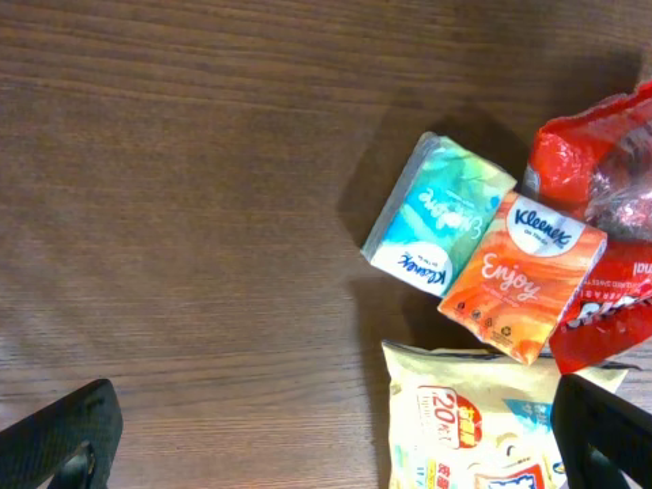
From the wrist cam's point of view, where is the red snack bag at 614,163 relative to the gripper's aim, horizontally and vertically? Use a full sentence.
The lateral and vertical move bringing the gripper in line with the red snack bag at 614,163 is 0.136 m to the right and 0.014 m up.
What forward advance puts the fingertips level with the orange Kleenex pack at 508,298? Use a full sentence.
The orange Kleenex pack at 508,298 lies ahead of the gripper tips, along the gripper axis, by 0.115 m.
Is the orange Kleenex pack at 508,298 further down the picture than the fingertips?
No.
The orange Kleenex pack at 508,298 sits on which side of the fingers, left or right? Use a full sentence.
To center on the orange Kleenex pack at 508,298, the arm must translate right.
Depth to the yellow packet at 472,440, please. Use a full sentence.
The yellow packet at 472,440 has a depth from the camera of 0.236 m.
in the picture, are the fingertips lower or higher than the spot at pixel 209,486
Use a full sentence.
In the picture, the fingertips appear higher than the spot at pixel 209,486.
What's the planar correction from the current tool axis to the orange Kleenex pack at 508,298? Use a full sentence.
Aligning the claw with the orange Kleenex pack at 508,298 in the gripper's own frame takes 0.085 m to the right and 0.048 m down.
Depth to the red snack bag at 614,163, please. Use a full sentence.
The distance between the lens and the red snack bag at 614,163 is 0.215 m.
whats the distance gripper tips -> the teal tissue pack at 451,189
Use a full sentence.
The teal tissue pack at 451,189 sits 0.155 m from the gripper's fingertips.
